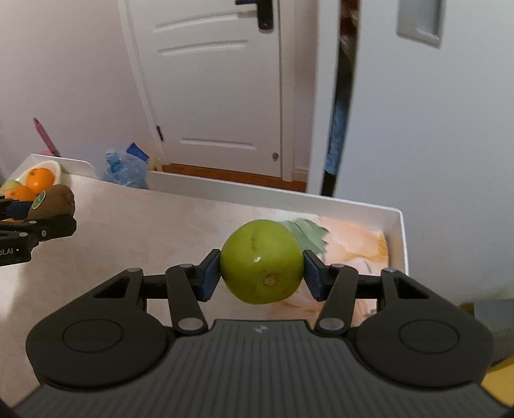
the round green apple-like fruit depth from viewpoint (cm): 11
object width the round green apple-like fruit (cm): 4
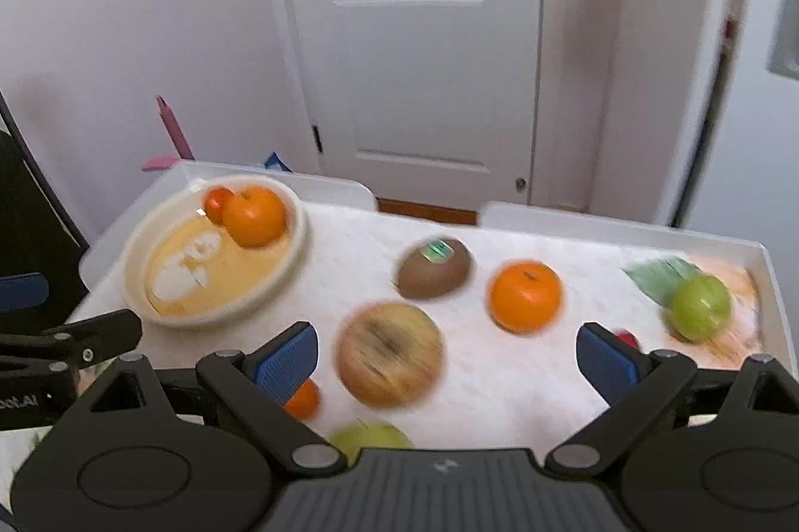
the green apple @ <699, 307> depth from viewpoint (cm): 29
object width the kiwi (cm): 5
